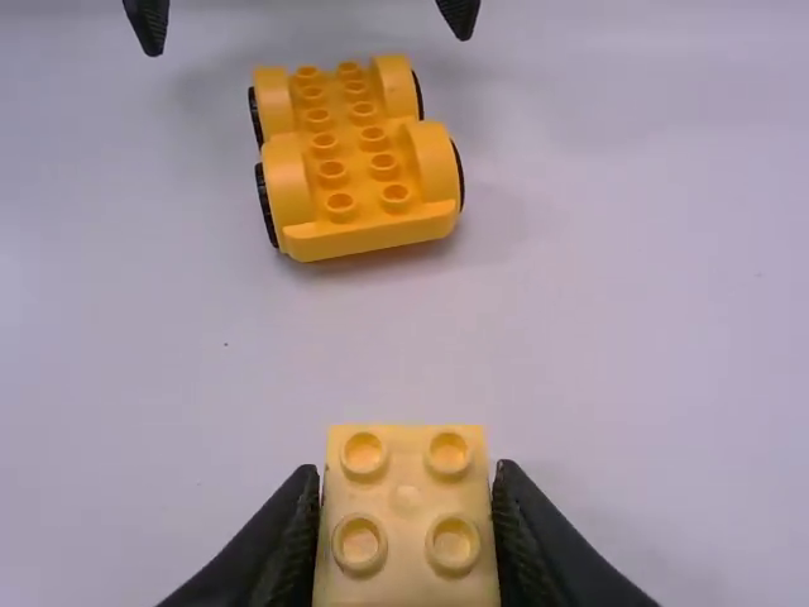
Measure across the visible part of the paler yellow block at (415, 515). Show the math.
True size ≈ 3.0 cm
Opposite edges: (321, 515), (489, 515)
Size in the image = 489 - 321 = 168 px
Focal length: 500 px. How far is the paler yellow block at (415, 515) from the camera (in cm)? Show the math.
Distance = focal length * true size / size in the image = 500 * 3.0 / 168 = 8.9 cm
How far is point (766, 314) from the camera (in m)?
0.145
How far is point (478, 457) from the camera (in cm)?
9.7
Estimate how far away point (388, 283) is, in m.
0.154
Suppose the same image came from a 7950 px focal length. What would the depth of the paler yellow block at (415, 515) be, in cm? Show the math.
Distance = focal length * true size / size in the image = 7950 * 3.0 / 168 = 142.0 cm
